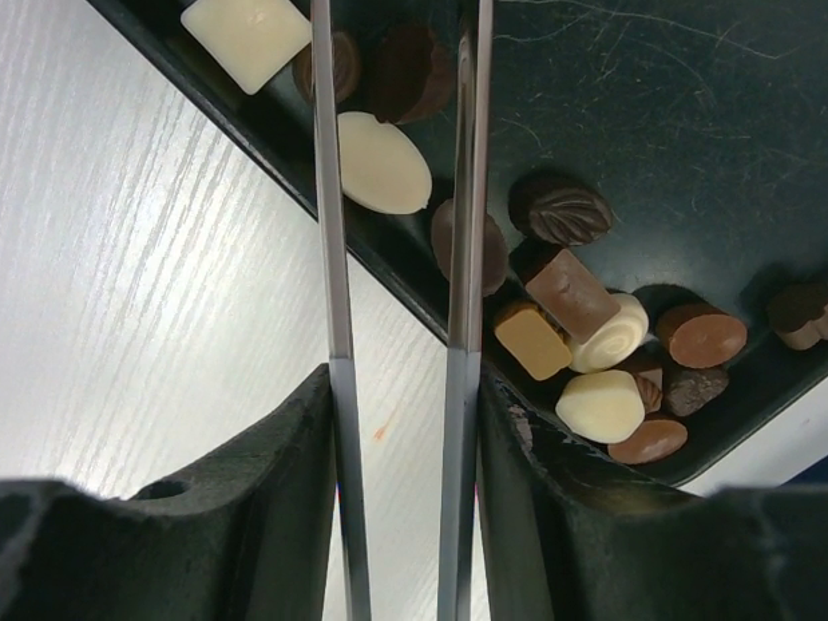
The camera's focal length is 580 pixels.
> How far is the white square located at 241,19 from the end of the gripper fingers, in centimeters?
about 10.8cm
